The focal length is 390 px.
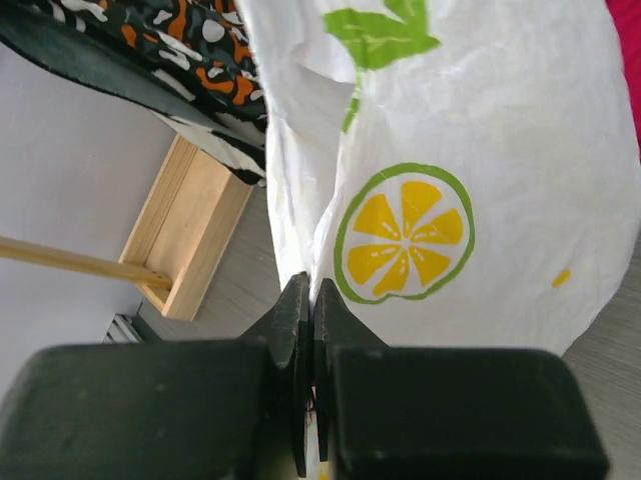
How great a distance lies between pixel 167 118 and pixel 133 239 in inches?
14.83

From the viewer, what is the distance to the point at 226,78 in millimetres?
452

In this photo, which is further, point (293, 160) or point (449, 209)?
point (449, 209)

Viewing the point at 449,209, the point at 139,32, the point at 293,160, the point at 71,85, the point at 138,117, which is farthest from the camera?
the point at 138,117

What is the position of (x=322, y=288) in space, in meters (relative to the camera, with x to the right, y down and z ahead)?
(0.000, 0.015, 0.124)

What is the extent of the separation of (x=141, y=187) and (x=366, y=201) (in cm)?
73.8

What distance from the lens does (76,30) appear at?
14.28 inches

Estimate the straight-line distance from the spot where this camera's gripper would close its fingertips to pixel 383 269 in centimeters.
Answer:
3.2

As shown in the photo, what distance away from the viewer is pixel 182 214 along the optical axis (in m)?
0.770

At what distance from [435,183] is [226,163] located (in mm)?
433

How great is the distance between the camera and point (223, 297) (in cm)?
62.9

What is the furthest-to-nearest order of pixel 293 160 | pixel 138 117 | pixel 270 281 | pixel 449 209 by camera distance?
pixel 138 117 → pixel 270 281 → pixel 449 209 → pixel 293 160

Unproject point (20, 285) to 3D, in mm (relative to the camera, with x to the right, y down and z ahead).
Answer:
(-538, 82, 692)

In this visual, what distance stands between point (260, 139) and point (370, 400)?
1.939 ft

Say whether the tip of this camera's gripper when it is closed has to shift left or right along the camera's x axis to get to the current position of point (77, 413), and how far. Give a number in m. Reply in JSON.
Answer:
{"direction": "left", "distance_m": 0.017}

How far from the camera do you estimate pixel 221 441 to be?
0.098 feet

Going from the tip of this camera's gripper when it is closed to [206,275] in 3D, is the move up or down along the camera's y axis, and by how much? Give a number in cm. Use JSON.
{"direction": "down", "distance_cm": 4.2}

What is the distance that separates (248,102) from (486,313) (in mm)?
413

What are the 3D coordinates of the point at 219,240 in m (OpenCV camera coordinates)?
(-0.169, 0.002, 0.650)

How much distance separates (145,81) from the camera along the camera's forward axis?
0.422 meters

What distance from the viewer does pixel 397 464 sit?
0.095 ft

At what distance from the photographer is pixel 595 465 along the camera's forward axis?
29 millimetres

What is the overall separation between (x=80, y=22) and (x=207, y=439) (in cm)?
44.7

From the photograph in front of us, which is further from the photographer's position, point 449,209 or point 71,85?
point 71,85

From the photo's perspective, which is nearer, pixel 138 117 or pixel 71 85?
pixel 71 85

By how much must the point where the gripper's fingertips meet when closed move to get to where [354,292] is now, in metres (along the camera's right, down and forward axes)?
(0.016, 0.003, 0.007)

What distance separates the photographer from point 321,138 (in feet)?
0.520
